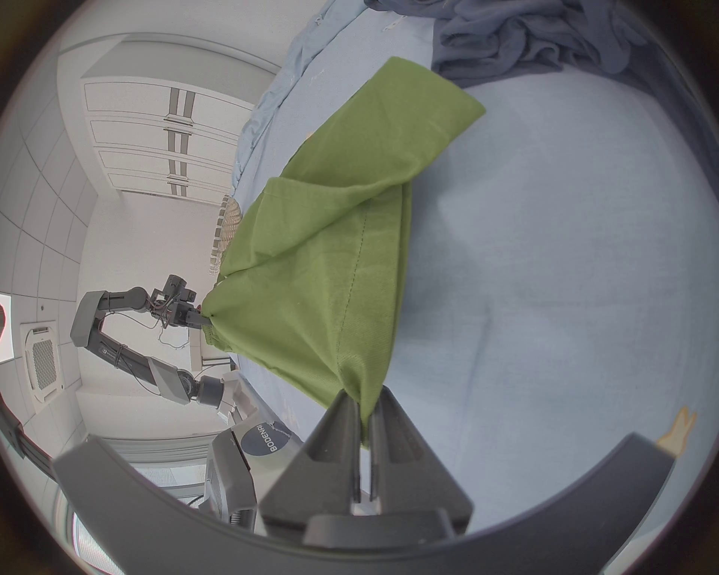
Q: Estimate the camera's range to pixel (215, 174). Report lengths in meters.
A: 1.443 meters
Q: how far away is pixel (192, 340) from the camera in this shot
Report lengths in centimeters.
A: 235.7 centimeters
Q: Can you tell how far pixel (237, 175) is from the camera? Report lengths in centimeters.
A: 92.6 centimeters
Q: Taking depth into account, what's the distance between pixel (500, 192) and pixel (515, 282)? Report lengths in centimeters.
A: 4.4 centimeters
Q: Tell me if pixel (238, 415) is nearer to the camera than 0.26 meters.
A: no
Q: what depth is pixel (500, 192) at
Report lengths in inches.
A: 2.9 inches
